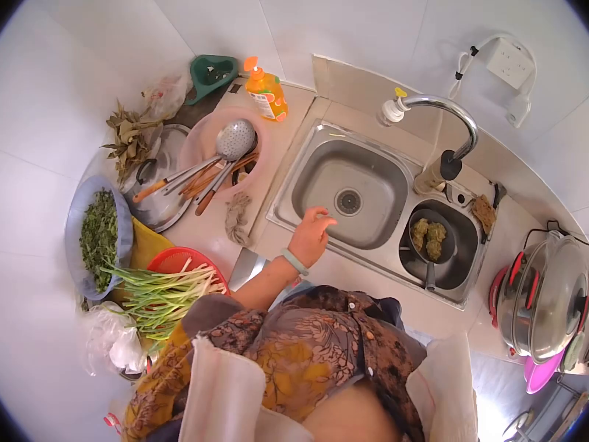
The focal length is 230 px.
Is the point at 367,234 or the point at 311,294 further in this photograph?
the point at 367,234

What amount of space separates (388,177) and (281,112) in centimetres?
44.2

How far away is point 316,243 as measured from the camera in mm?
437

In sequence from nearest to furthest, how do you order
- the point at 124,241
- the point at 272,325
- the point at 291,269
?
the point at 272,325
the point at 291,269
the point at 124,241

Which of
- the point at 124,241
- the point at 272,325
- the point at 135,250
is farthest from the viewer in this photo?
the point at 135,250

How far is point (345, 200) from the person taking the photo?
819 millimetres

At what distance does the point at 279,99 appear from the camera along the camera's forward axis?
0.595 meters

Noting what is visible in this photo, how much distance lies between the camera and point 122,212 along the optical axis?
23.63 inches

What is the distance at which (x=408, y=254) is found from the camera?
0.698 metres

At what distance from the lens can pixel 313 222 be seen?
44.7cm

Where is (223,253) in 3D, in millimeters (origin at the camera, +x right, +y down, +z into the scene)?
(-252, 115, 773)

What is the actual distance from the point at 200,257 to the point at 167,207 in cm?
23.5

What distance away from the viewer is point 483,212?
53.6cm

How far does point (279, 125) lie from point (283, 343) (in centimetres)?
69.0

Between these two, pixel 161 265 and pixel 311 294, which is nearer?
pixel 311 294

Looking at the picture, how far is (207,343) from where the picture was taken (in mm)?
152

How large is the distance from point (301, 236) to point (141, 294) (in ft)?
1.865

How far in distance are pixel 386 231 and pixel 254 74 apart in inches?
25.56

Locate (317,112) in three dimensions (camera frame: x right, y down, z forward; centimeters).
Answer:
(7.9, -36.7, 70.2)

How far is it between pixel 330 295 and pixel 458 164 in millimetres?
417

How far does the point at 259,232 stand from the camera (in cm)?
68.5

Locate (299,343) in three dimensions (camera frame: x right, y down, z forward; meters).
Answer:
(0.006, 0.138, 0.228)
